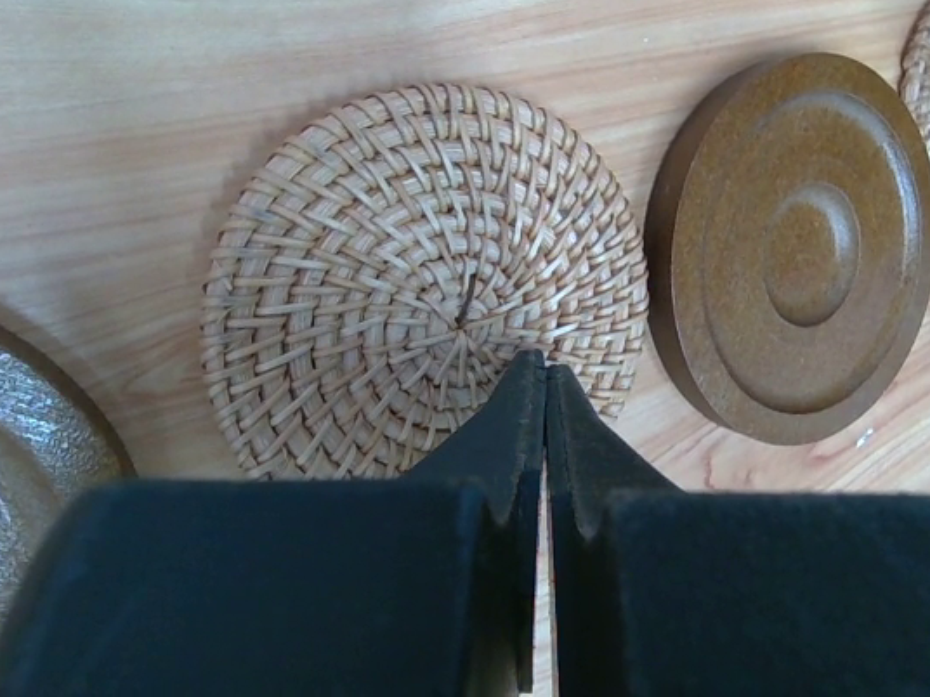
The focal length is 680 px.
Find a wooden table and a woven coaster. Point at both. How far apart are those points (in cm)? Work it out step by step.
Wooden table: at (242, 4), depth ≈ 12.1 cm
Woven coaster: at (415, 273), depth ≈ 13.4 cm
Offset across the image ≈ 5.6 cm
Depth offset = 13.4 - 12.1 = 1.3 cm
Straight-line distance = √(offset across the image² + depth offset²) = √(5.6² + 1.3²) = 5.7 cm
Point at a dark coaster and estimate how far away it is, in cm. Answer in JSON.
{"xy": [25, 437], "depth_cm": 10.5}
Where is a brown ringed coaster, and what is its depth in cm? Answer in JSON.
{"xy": [793, 247], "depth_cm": 18.9}
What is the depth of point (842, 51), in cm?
20.2
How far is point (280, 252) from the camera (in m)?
0.122
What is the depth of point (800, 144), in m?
0.183
